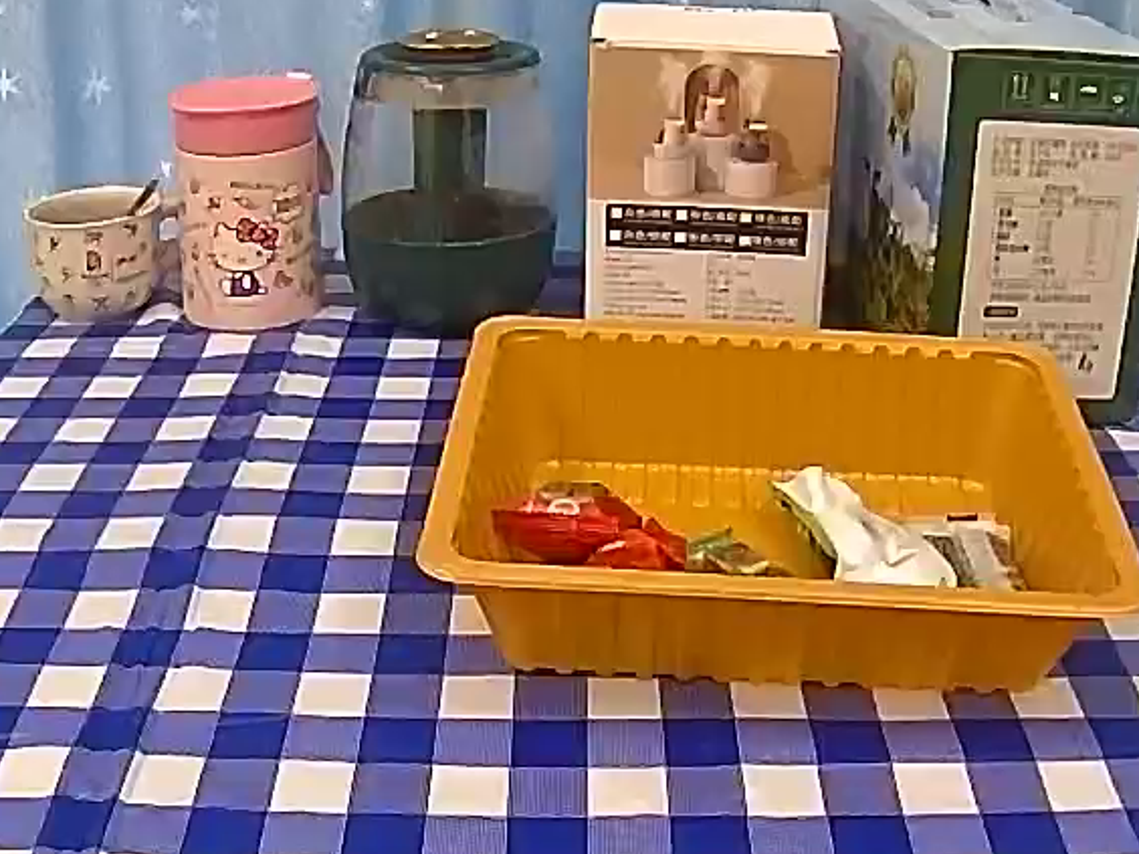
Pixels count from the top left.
Input: How wide must the gripper open to fit around the orange tray?
Output: around 0.273 meters
Input: Need the closer of the pink Hello Kitty jar and the green carton to the camera.
Output: the green carton
Input: Depth comparison between the orange tray and the small cup located at (89, 241): which is farther?
Output: the small cup
